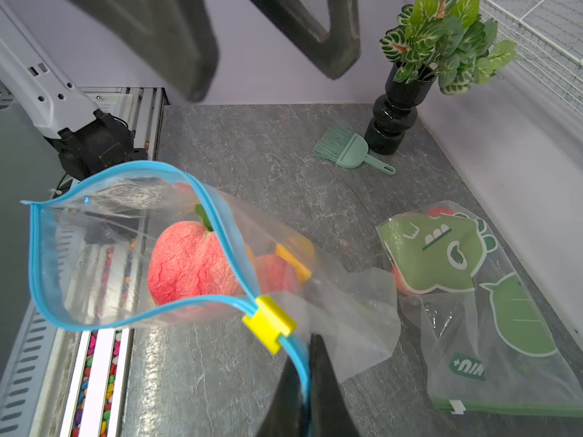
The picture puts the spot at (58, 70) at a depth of two hundred ninety-six millimetres.
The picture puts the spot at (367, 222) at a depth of four hundred ninety-three millimetres.
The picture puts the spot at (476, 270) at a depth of three hundred sixty-nine millimetres.
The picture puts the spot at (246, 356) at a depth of three hundred fifty-two millimetres.
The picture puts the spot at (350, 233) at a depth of four hundred seventy-five millimetres.
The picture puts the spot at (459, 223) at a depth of three hundred ninety-one millimetres.
